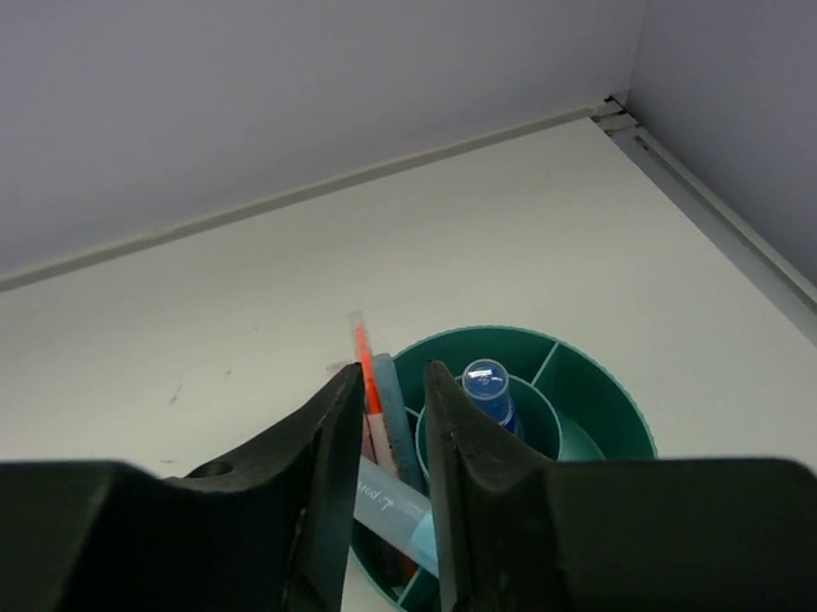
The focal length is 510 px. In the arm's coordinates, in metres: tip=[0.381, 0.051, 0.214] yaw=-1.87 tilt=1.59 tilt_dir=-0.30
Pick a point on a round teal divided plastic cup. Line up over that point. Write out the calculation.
Round teal divided plastic cup: pixel (577, 415)
Going straight down, the gripper lands at: (457, 556)
Offset right in the image ≈ 0.075 m
Offset up in the image ≈ 0.055 m
Image right, in the arm's axes = (cos(yaw), sin(yaw)) = (cos(-1.87), sin(-1.87)) = (-0.295, -0.956)
Image up, in the arm's axes = (-sin(yaw), cos(yaw)) = (0.956, -0.295)
Move = offset right · image right + offset up · image up = 0.075 · (-0.295, -0.956) + 0.055 · (0.956, -0.295) = (0.030, -0.088) m
New position = tip + move = (0.381, 0.051) + (0.030, -0.088) = (0.411, -0.037) m
Distance to move = √(0.030² + (-0.088)²) = 0.093 m
Lined up already (within 0.02 m)? 0.093 ≥ 0.02, so no
